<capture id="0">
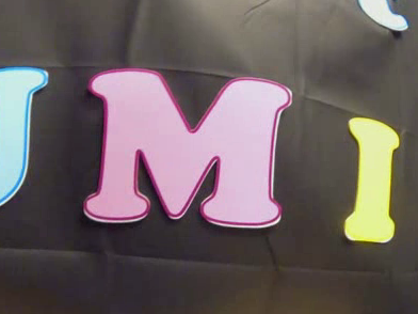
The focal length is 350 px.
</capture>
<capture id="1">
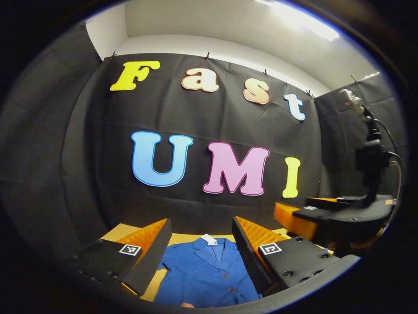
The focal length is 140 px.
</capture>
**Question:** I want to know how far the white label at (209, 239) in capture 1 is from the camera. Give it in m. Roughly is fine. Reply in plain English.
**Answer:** 0.67 meters or so.

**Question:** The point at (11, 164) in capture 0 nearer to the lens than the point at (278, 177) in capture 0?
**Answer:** yes

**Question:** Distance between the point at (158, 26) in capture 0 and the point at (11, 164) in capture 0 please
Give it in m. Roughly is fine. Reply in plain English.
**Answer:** The distance is about 0.41 meters.

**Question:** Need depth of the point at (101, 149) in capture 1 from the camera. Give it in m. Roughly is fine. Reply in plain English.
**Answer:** Estimated at 0.68 meters.

